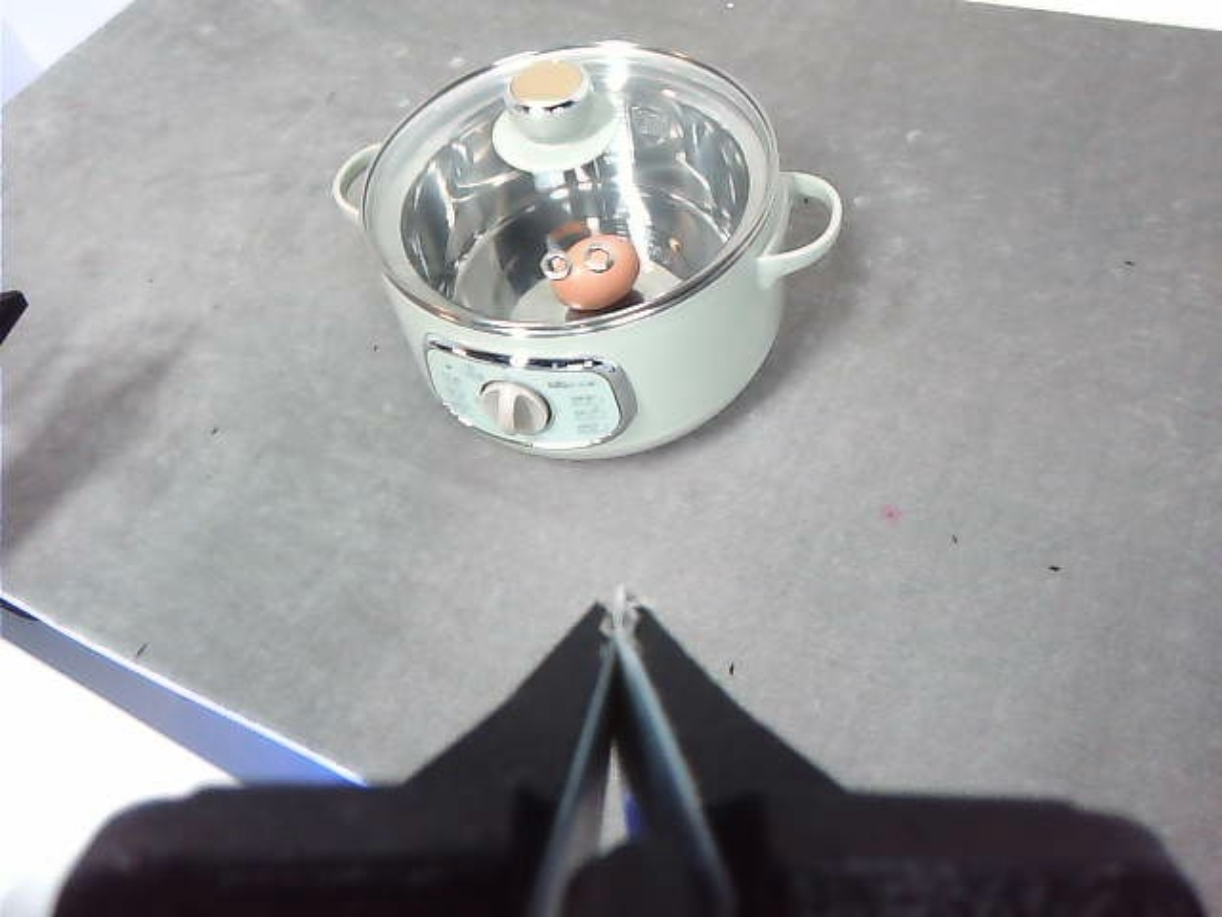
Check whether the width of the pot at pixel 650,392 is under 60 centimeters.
yes
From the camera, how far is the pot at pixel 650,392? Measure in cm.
That's 47.3 centimeters.
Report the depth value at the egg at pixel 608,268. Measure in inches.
Close to 20.8 inches.
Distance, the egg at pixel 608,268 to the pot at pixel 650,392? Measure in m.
0.101 meters or so.
